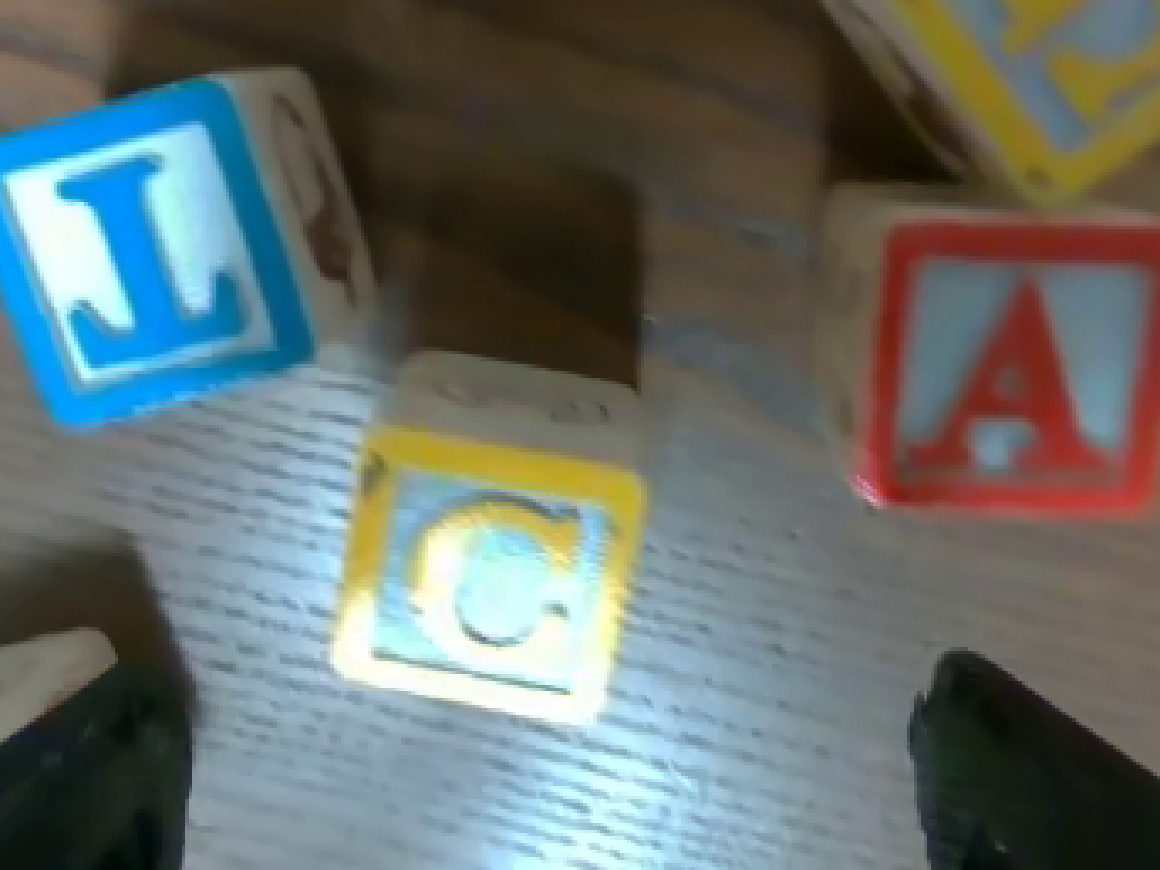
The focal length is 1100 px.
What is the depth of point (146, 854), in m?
0.086
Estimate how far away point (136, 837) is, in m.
0.085
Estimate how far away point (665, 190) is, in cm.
13.4
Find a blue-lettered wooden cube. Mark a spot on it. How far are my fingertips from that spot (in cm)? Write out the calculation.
Where the fingertips would meet: at (533, 716), depth ≈ 9.5 cm
Blue-lettered wooden cube: at (166, 210), depth ≈ 10.7 cm
Ahead = object depth - fingertip depth = 10.7 - 9.5 = 1.2 cm
Right of the fingertips ≈ -3.6 cm
Down from the fingertips ≈ -4.5 cm
Distance = √(ahead² + right² + down²) = √(1.2² + (-3.6)² + (-4.5)²) = 5.9 cm
